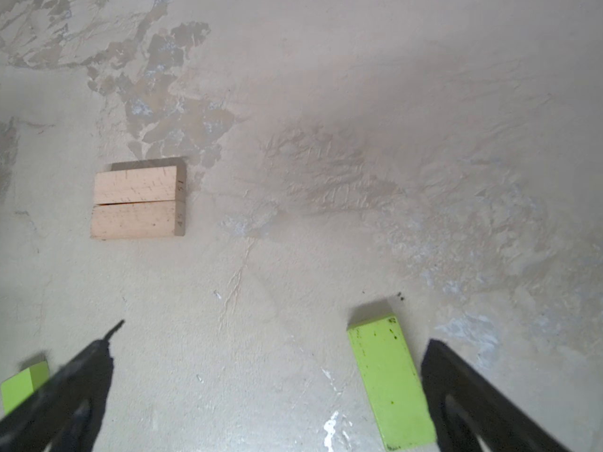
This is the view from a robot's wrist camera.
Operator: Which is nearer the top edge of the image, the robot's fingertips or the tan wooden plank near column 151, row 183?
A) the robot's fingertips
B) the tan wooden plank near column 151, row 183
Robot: B
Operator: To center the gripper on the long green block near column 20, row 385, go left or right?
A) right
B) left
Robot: B
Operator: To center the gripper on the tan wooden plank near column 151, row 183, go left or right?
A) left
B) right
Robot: A
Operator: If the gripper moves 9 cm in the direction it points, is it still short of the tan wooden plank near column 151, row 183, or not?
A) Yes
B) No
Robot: A
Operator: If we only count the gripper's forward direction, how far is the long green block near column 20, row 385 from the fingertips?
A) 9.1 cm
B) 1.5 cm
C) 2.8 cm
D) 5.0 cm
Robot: A
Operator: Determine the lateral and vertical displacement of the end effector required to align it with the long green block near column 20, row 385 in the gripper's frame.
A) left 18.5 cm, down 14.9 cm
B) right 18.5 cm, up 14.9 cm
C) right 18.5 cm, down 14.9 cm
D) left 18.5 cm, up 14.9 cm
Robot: A
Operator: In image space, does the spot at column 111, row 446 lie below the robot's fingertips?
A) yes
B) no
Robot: A
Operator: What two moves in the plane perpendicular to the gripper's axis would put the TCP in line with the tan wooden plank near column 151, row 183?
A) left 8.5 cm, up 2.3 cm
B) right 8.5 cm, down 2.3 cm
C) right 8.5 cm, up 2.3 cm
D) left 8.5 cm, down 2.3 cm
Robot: D
